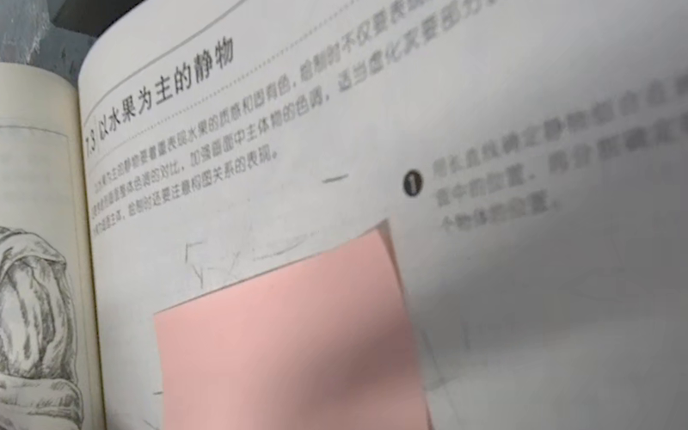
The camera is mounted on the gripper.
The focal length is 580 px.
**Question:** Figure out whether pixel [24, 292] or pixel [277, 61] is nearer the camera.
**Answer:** pixel [277, 61]

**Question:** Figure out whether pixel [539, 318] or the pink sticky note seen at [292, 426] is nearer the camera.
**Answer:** pixel [539, 318]

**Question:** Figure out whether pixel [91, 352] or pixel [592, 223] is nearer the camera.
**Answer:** pixel [592, 223]

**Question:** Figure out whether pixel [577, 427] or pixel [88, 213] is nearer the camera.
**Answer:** pixel [577, 427]

